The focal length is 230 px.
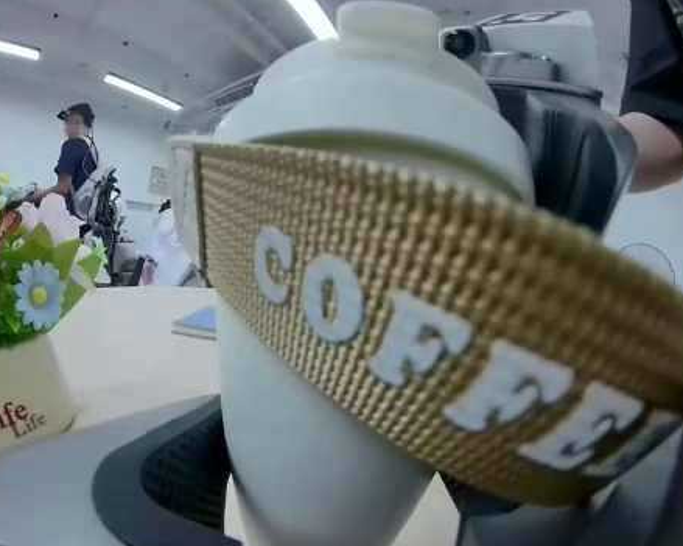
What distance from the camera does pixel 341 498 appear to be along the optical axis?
0.079m

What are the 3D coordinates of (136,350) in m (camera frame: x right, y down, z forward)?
(-0.273, 0.102, 0.241)

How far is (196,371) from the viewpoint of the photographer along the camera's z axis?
0.776ft

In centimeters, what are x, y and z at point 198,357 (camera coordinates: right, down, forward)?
(-18.9, 11.0, 26.9)

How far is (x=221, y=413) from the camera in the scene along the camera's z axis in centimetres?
10.8

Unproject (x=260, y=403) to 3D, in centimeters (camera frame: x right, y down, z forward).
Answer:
(-3.1, 5.1, 8.0)

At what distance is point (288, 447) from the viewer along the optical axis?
0.257 feet

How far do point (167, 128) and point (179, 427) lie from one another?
19.036ft

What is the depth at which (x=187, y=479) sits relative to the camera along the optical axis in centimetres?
7.8

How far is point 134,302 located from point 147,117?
17.291 feet

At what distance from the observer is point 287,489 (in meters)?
0.083

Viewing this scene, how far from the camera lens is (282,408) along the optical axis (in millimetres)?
77

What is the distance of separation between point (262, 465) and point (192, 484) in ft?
0.139

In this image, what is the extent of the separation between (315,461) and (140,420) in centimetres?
9.0

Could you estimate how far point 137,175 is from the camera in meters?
3.373

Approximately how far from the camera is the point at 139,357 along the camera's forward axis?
0.229 m

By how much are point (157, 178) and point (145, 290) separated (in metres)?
4.893

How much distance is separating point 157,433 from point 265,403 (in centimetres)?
5.9
